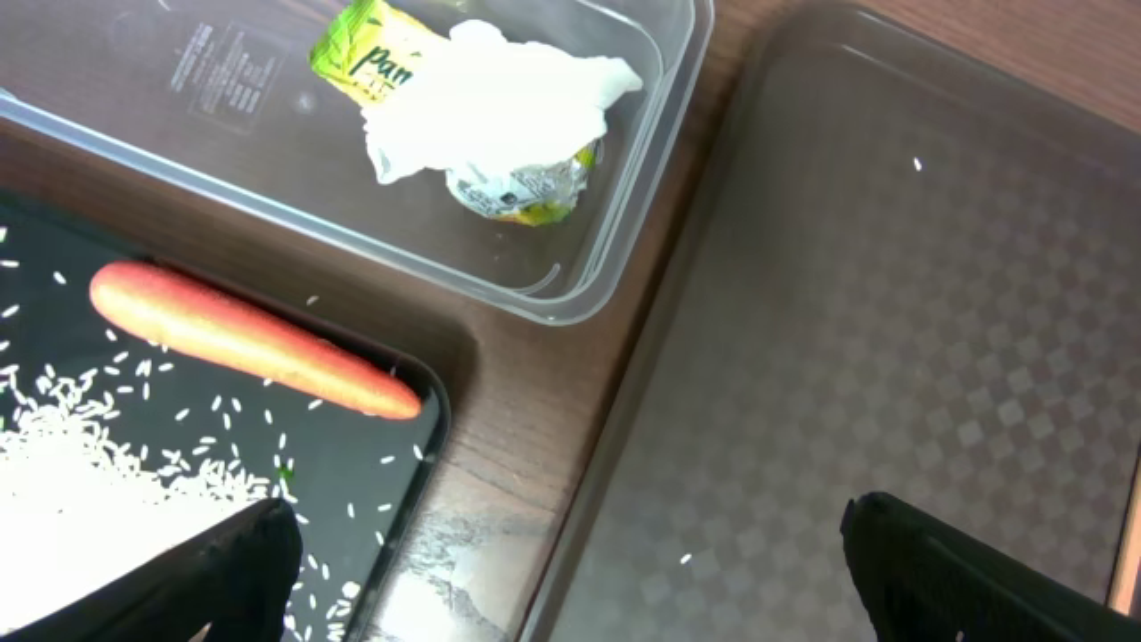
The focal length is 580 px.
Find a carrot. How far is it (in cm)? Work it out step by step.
Location: (172, 311)
Edges: (94, 279), (420, 410)
Size in the image = √((420 − 94)² + (410 − 279)²) = 351 px
Physical size ≈ 13.8 cm
Depth = focal length × physical size ÷ size in the image = 580 × 13.8 ÷ 351 = 22.8 cm
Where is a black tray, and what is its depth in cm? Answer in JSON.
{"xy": [339, 443], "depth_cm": 25.6}
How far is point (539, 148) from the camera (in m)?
0.229
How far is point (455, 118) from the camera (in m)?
0.232
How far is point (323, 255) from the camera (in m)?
0.268
